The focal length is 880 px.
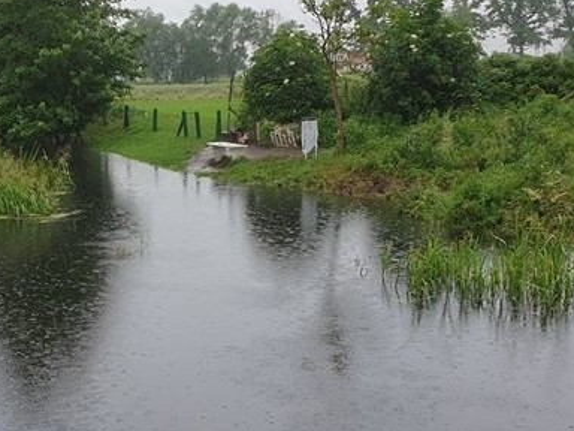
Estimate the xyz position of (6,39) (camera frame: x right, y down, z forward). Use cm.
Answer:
(-902, -570, 2763)

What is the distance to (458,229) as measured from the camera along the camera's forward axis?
52.8 feet

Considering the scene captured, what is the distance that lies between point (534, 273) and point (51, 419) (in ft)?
22.3

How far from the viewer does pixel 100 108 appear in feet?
97.0

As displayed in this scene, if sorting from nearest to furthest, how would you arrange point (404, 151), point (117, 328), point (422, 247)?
1. point (117, 328)
2. point (422, 247)
3. point (404, 151)

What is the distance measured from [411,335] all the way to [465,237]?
518 centimetres

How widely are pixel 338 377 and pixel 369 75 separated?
64.4ft

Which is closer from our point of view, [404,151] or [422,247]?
[422,247]

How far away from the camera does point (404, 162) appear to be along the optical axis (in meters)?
21.3

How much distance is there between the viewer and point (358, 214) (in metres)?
18.2

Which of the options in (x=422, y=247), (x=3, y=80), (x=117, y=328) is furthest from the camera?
(x=3, y=80)

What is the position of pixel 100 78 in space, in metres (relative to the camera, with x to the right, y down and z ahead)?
(-6.04, -4.47, 28.27)

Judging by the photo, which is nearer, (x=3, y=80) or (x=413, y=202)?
(x=413, y=202)

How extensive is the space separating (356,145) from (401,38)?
393cm

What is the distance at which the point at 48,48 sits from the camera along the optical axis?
27.6 m

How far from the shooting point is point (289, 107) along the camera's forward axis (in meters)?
27.6

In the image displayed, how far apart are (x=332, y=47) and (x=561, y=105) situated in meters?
5.89

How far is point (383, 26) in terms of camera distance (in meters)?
28.7

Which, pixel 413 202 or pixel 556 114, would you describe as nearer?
pixel 413 202

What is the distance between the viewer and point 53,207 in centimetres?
1752

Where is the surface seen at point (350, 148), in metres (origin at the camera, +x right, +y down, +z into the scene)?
(1.66, -1.80, 24.42)

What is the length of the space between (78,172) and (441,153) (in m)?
11.0

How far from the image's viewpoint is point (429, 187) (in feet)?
61.7
